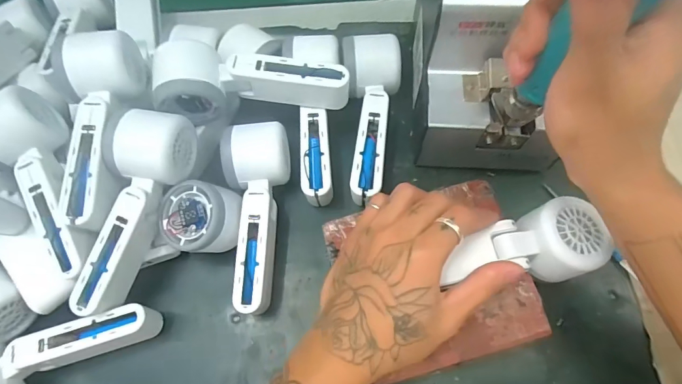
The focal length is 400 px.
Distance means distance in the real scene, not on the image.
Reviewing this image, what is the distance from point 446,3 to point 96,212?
0.300 metres

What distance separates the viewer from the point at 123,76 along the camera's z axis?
1.100ft

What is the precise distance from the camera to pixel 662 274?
236 millimetres

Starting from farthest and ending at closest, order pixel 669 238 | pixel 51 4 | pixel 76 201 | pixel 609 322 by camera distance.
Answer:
pixel 51 4 > pixel 609 322 > pixel 76 201 > pixel 669 238

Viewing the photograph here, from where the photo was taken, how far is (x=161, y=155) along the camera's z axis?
0.307 m

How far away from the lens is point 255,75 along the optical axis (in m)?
0.335

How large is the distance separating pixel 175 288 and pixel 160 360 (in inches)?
2.37

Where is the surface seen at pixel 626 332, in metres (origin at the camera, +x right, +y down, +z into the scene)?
(0.235, 0.116, 0.331)

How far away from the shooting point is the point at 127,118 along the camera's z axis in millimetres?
308

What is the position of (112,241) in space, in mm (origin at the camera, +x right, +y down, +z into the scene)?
(-175, 38, 308)

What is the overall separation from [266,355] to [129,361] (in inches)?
4.57

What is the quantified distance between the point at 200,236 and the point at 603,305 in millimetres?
340

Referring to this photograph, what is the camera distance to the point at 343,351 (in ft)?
0.839

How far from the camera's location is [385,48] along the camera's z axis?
0.371 m

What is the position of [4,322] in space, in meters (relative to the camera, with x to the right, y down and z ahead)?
(-0.269, 0.104, 0.321)

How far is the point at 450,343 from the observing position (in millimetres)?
293

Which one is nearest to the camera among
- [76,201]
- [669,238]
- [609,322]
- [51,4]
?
[669,238]

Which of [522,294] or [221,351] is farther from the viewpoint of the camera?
[221,351]

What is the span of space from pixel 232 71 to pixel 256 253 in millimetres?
153

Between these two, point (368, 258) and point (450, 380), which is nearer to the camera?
point (368, 258)

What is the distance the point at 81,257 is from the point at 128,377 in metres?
0.111

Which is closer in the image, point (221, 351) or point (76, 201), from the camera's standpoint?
point (76, 201)

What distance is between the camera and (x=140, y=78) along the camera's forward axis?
356 mm
